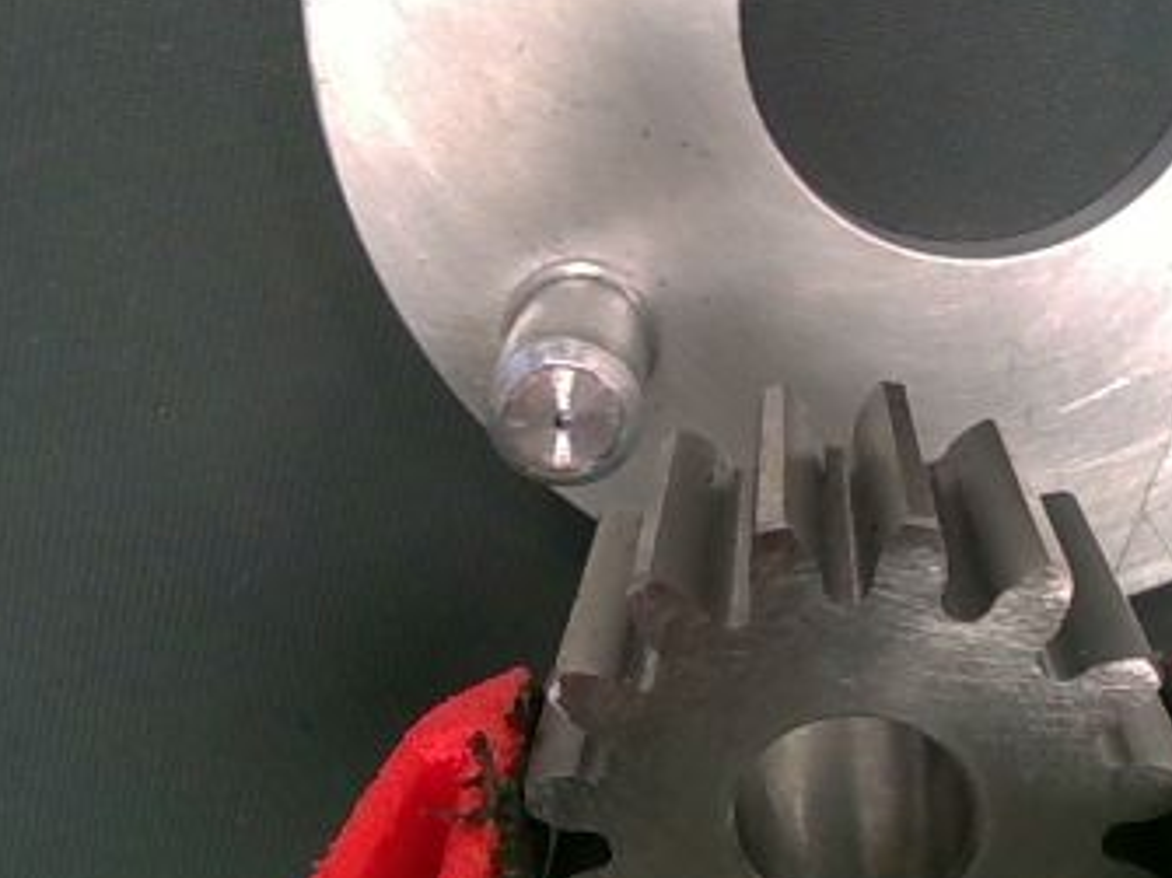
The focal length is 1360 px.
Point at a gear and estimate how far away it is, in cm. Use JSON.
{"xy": [907, 816], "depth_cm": 8.9}
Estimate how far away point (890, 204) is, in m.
0.148
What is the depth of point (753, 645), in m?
0.079
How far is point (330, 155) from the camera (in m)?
0.144
